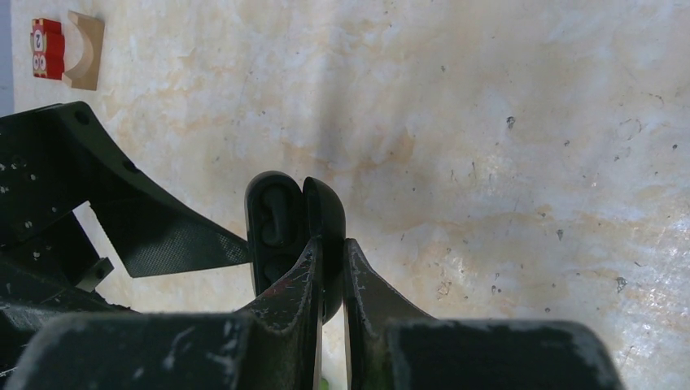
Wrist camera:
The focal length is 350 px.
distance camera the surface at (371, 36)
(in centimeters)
20.3 centimeters
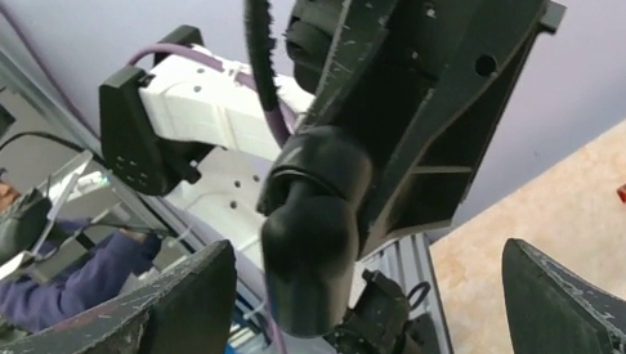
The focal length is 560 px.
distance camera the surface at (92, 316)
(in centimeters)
9.6 centimeters
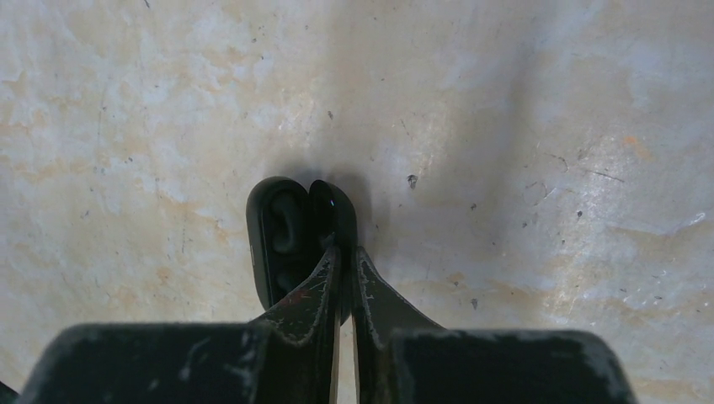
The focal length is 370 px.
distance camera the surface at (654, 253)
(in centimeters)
12.1 centimeters
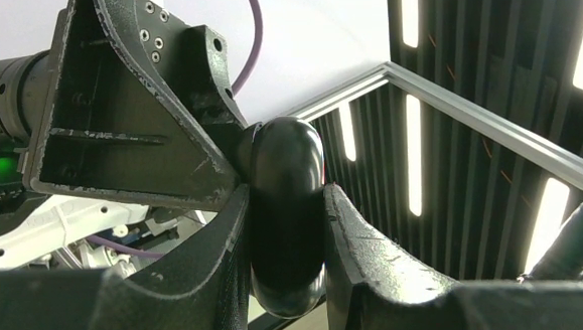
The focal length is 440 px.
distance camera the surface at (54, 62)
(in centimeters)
17.9 centimeters
